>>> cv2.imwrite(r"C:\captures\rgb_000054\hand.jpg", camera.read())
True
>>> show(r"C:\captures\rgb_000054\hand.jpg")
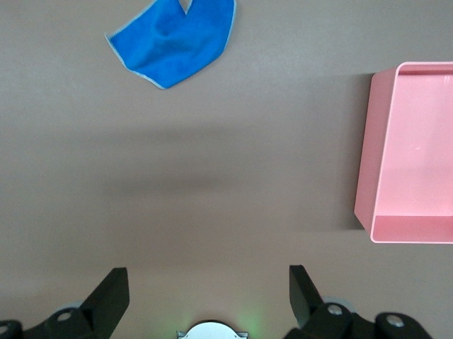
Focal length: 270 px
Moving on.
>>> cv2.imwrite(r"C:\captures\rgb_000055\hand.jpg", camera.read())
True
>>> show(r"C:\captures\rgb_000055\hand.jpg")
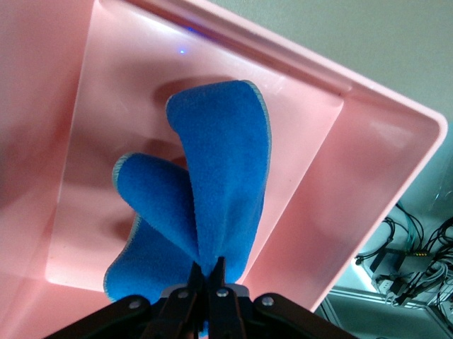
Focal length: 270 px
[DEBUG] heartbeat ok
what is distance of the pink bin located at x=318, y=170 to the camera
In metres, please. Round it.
0.26m.
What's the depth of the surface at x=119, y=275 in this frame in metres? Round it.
0.19m.
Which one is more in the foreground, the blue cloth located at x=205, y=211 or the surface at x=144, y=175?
The blue cloth located at x=205, y=211.
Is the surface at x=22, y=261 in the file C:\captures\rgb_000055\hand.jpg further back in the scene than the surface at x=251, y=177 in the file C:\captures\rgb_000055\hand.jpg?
Yep.
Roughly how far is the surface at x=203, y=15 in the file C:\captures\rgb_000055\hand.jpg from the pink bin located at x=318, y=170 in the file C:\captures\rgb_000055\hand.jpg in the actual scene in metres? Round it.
0.17m.
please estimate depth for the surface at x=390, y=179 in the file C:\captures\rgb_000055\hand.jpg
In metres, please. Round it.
0.18m.
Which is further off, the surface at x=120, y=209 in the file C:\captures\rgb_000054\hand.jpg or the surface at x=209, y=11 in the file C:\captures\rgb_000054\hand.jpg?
The surface at x=120, y=209 in the file C:\captures\rgb_000054\hand.jpg.
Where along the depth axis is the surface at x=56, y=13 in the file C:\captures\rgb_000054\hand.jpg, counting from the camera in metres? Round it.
0.51m.
